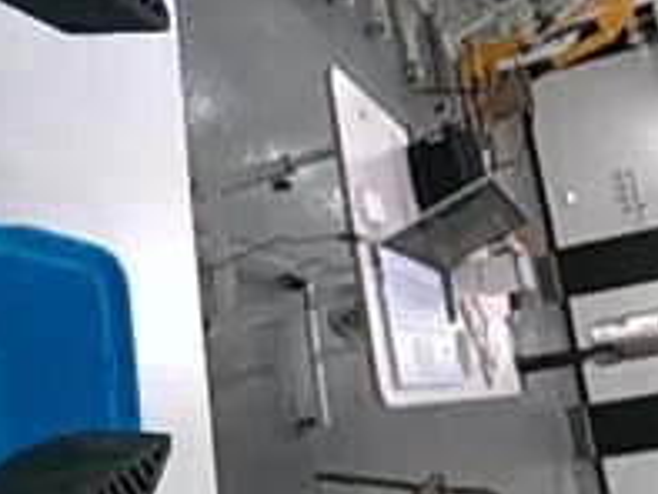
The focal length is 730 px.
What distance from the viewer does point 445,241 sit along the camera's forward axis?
136.2 centimetres

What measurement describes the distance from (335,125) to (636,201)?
7967mm

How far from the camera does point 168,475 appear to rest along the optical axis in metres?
0.550

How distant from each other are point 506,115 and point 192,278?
4.293 metres

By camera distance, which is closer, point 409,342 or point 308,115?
point 409,342

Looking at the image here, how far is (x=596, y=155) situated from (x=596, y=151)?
41 mm

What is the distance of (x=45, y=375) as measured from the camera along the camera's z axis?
0.427 m

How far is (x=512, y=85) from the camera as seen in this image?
4591 mm

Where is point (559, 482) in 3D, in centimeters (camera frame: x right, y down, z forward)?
(223.3, 228.6, 683.4)

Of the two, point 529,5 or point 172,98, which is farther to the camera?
point 529,5

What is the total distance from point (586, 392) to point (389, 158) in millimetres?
8318

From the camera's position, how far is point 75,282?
420mm

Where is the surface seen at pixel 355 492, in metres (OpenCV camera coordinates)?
(0.105, 0.890, 2.664)

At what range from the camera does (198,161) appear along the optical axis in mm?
2224

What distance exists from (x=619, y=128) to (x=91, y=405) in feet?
28.934

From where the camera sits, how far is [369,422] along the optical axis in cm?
292.8

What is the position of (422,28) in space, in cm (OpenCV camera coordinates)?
(67.8, -157.4, 513.1)

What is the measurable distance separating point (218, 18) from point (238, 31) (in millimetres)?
123

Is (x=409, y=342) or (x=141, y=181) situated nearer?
(x=141, y=181)

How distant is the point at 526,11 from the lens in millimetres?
5244

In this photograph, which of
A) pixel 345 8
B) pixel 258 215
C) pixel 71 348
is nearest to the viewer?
pixel 71 348

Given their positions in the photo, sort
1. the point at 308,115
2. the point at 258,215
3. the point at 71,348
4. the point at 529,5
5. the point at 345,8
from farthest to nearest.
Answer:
1. the point at 529,5
2. the point at 345,8
3. the point at 308,115
4. the point at 258,215
5. the point at 71,348

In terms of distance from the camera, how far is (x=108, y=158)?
569 millimetres
